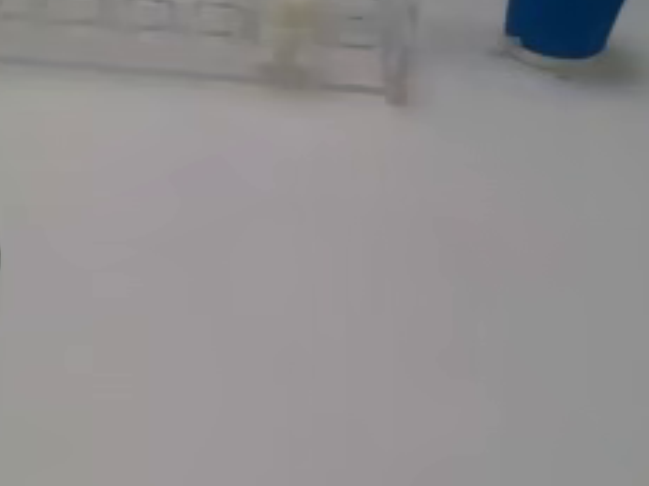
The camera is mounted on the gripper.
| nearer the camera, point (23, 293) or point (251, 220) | Point (23, 293). |
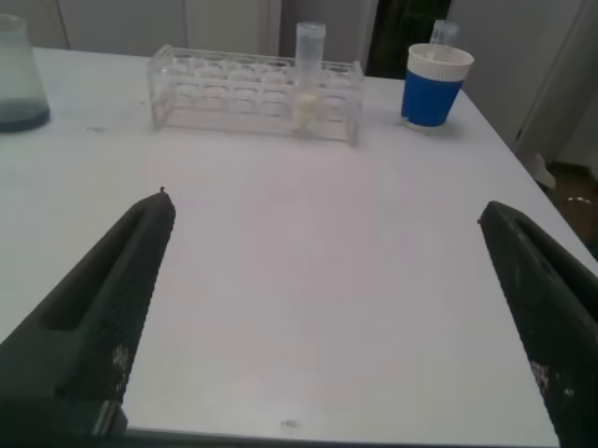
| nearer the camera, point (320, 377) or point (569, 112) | Point (320, 377). |
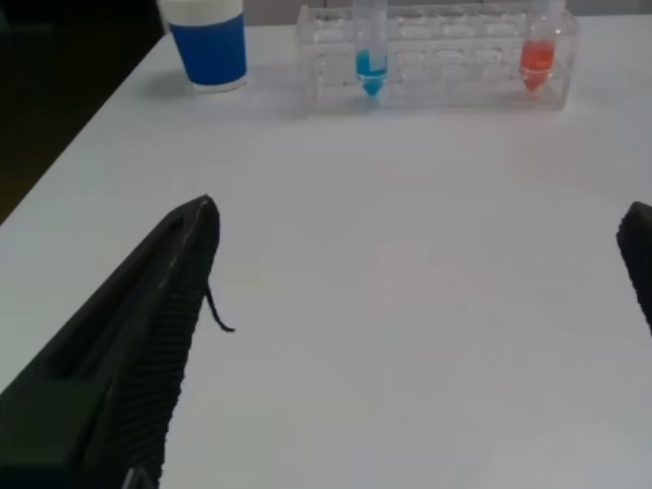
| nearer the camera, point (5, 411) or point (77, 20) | Point (5, 411). |
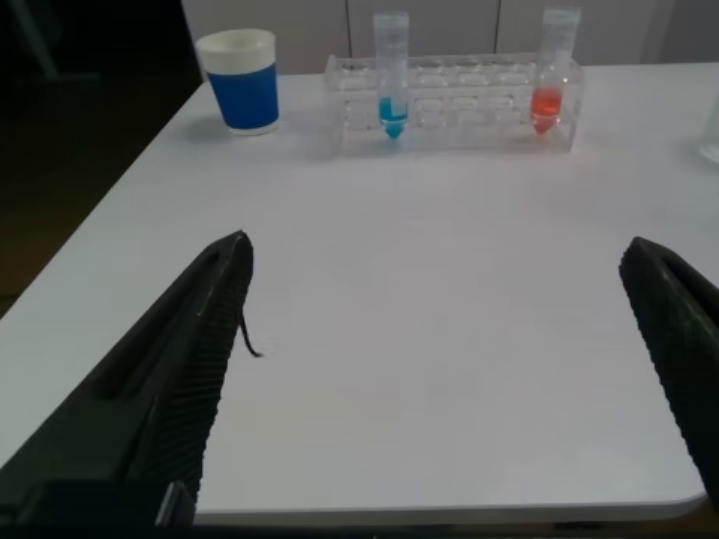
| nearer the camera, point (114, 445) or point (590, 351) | Point (114, 445). |
